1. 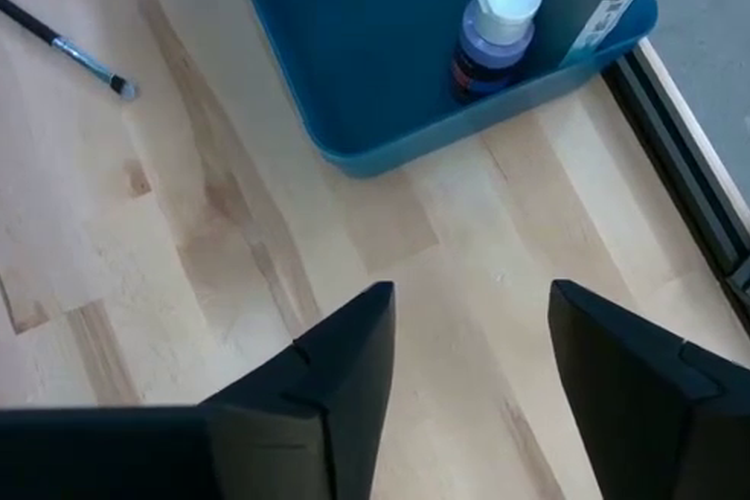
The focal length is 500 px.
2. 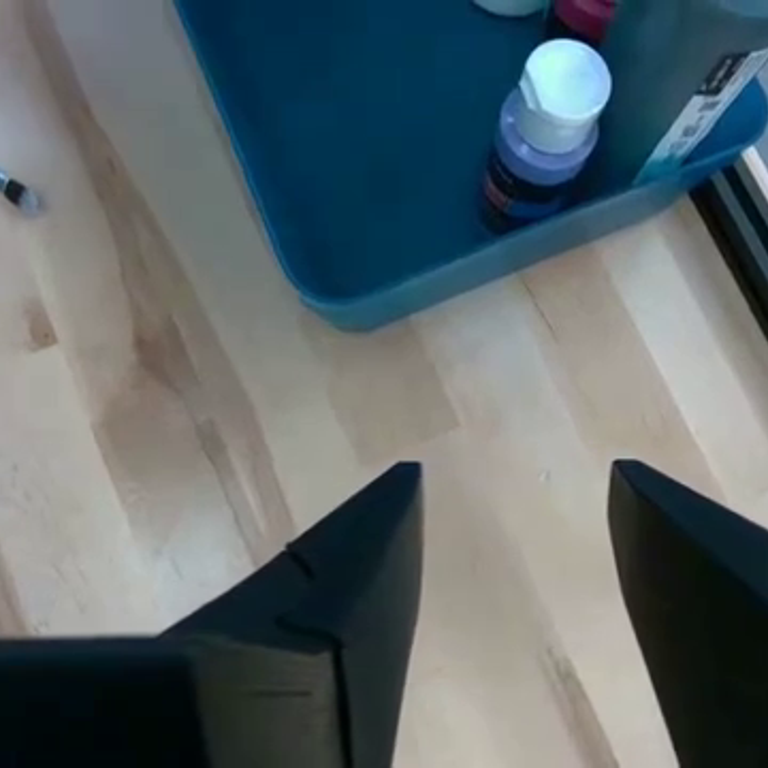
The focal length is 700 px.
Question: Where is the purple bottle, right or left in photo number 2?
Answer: right

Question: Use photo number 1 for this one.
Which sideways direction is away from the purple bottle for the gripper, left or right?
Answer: left

